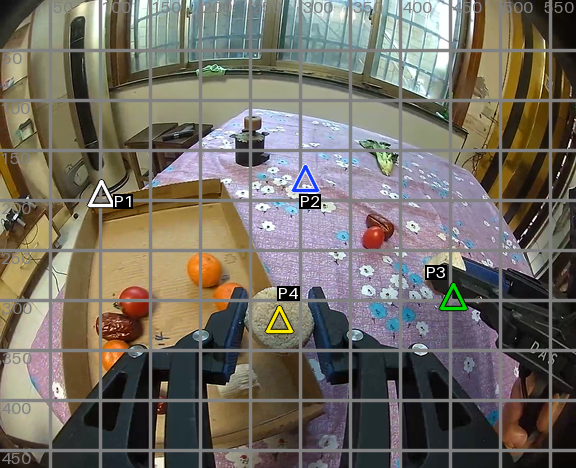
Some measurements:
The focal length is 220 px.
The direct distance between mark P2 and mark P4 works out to 327 mm.
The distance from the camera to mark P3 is 103 mm.
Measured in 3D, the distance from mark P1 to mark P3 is 2168 mm.
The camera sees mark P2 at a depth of 385 mm.
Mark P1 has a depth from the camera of 1460 mm.
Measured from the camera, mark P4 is 94 mm away.
